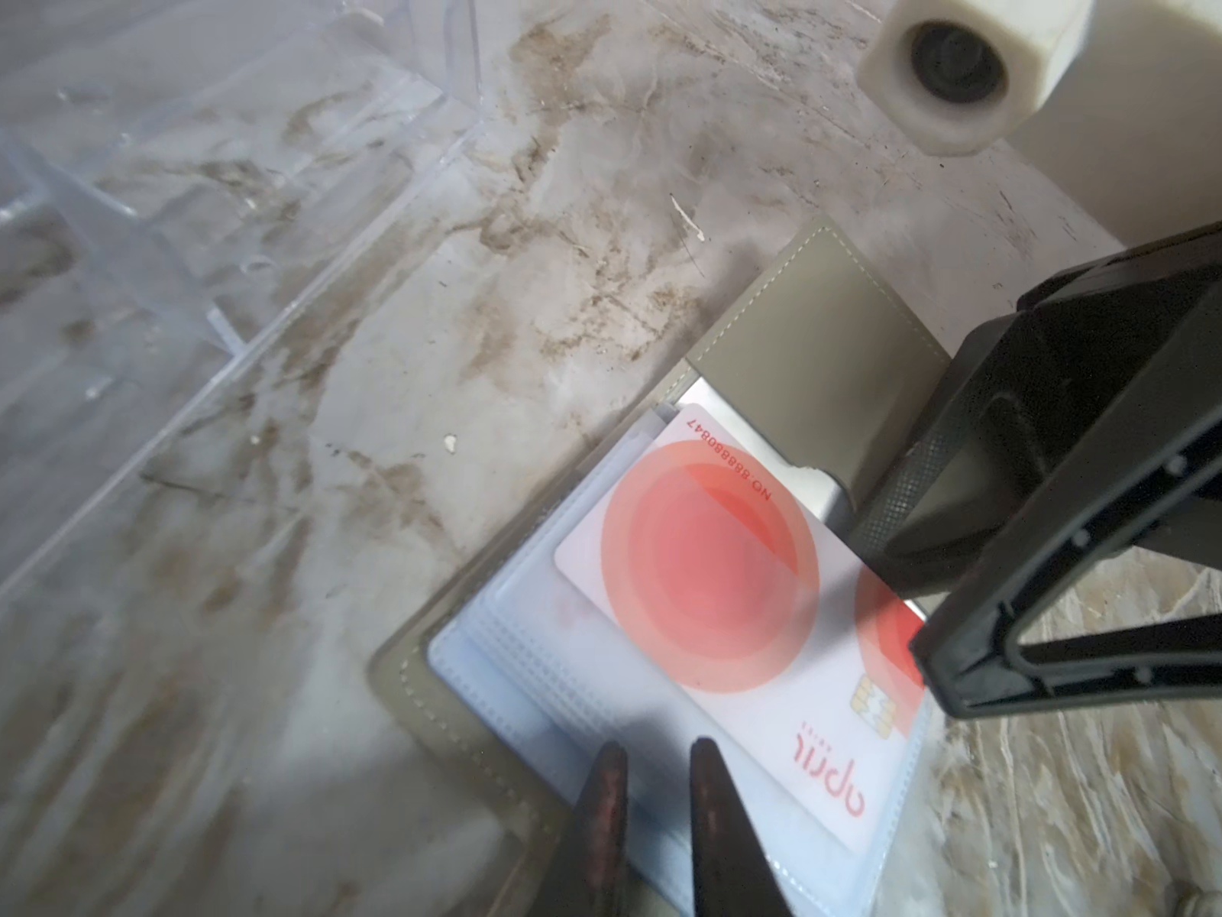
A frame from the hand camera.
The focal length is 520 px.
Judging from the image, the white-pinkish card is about 8.6 cm long.
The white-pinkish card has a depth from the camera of 11.5 cm.
